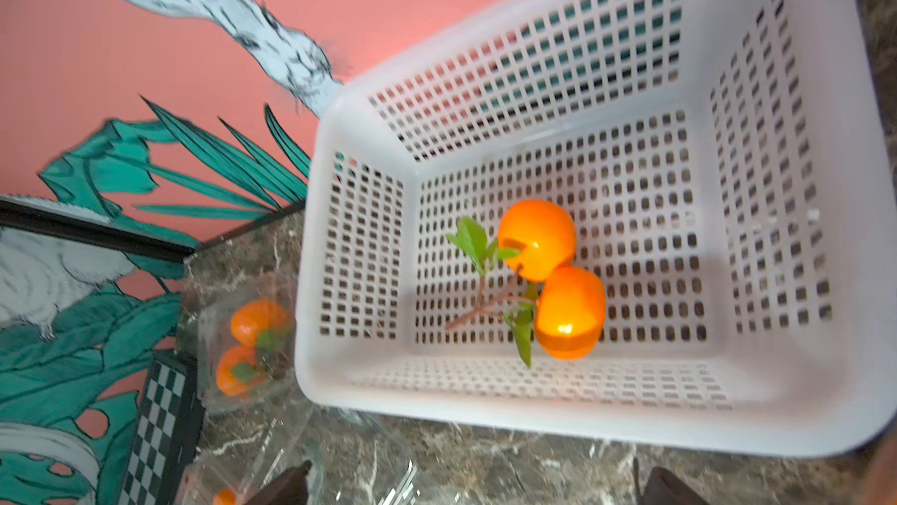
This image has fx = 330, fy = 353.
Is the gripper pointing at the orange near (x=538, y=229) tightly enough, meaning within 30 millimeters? No.
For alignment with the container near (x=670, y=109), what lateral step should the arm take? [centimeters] 16 centimeters to the right.
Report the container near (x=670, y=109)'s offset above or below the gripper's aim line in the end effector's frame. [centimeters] 9 centimeters up.
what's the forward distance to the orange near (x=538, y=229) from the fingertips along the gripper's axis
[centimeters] About 17 centimeters.
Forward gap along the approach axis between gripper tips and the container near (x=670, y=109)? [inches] About 9 inches.
